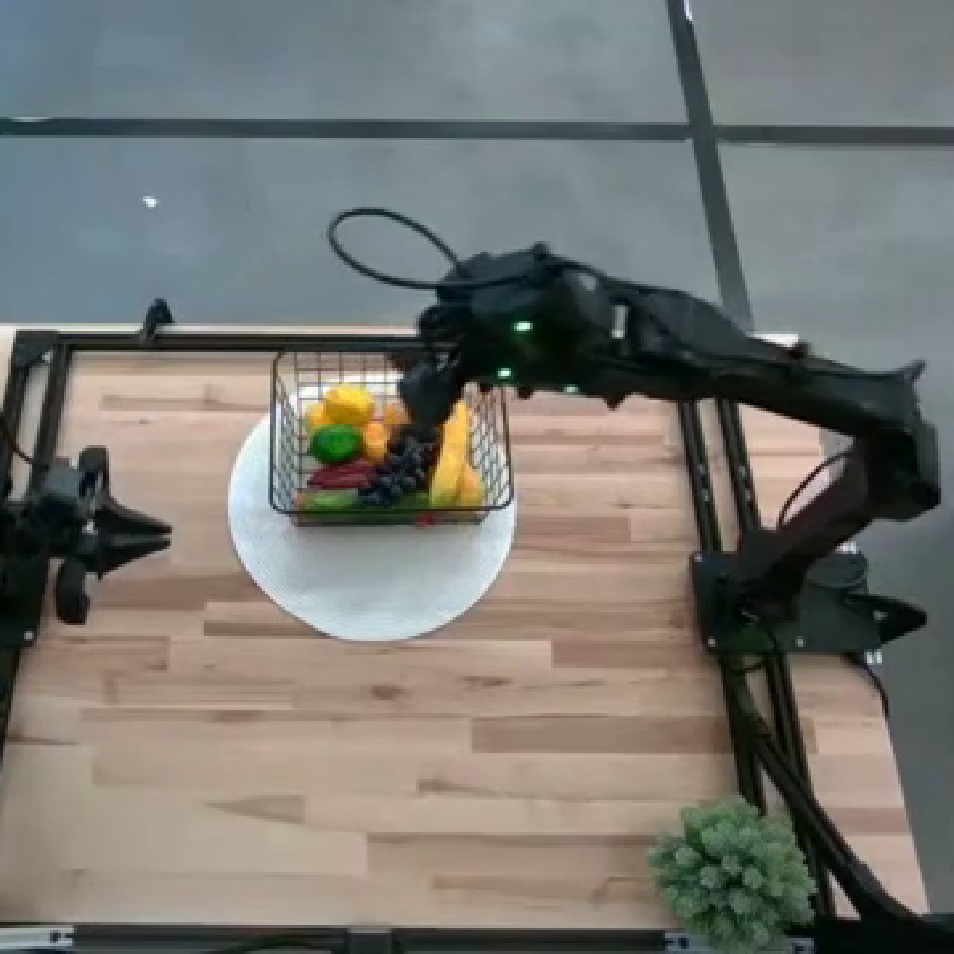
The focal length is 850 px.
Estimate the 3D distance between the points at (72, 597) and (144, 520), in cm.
11.9
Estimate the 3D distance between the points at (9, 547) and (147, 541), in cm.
13.1
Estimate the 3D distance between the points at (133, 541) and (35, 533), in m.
0.093
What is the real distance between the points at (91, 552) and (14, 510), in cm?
8.7
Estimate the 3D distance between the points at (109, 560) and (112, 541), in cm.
3.0
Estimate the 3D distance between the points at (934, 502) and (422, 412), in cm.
41.4
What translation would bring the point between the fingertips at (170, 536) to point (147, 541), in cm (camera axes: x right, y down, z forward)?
-2.0, 0.4, -1.9
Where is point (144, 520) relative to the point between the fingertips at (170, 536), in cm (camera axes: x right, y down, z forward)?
-2.6, -1.7, -0.5
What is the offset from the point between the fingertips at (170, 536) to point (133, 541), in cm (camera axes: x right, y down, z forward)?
-3.2, 0.4, -2.4
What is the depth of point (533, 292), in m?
0.580
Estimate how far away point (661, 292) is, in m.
0.613
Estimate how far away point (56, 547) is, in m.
0.828
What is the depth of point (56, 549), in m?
0.830
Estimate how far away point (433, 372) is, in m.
0.680
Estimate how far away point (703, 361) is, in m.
0.597
